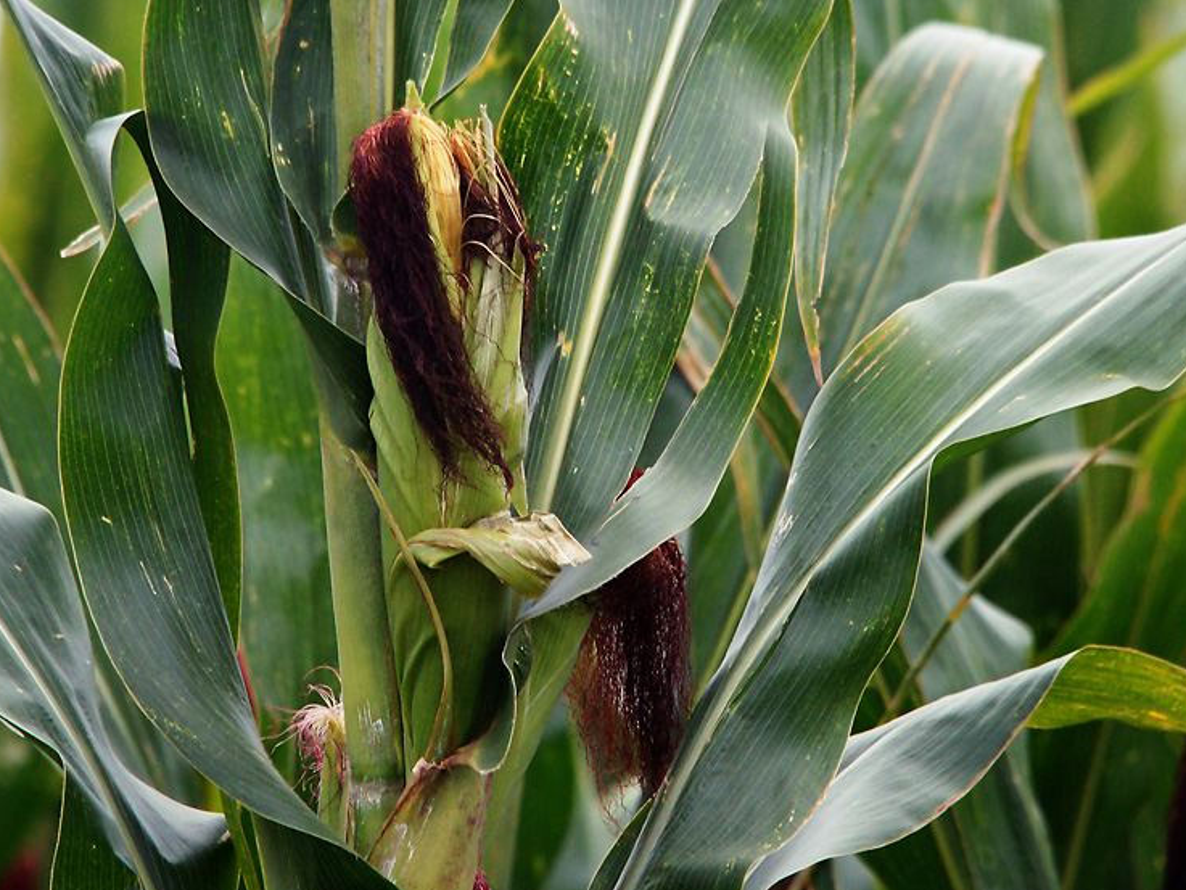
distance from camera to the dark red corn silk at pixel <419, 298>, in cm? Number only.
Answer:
82.7
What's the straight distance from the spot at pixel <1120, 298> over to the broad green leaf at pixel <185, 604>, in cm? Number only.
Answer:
41.0
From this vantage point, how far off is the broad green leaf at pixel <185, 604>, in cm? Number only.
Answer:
88.0
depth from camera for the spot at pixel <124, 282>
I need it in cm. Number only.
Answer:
88.9
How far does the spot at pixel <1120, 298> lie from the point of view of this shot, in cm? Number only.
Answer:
89.8
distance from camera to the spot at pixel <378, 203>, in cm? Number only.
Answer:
82.9
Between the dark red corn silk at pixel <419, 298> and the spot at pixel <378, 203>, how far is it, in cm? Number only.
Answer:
4.0
